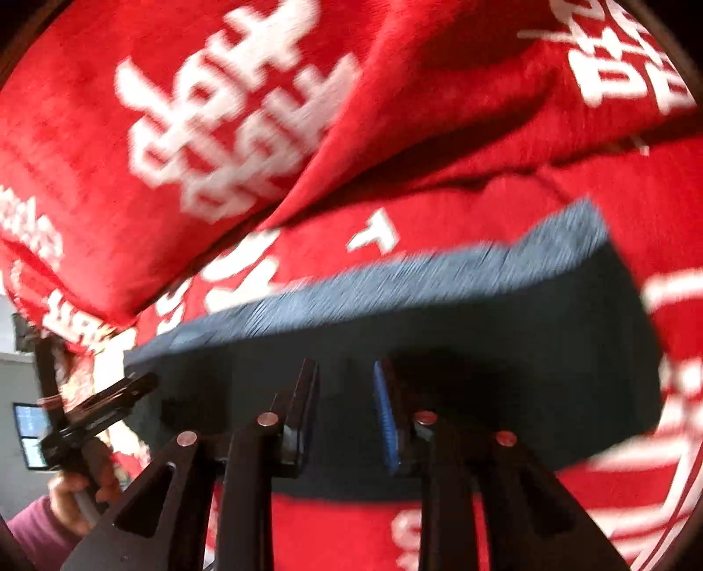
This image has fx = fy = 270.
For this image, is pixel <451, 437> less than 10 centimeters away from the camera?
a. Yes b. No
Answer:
a
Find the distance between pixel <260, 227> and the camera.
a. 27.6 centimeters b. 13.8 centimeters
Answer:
a
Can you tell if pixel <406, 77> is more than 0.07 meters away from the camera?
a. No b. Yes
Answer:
b
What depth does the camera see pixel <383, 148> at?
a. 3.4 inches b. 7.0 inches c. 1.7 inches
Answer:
b
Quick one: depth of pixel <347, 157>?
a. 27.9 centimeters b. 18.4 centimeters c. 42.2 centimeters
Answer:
b
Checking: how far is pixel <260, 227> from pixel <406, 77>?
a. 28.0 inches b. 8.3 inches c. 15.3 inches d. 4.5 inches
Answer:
b
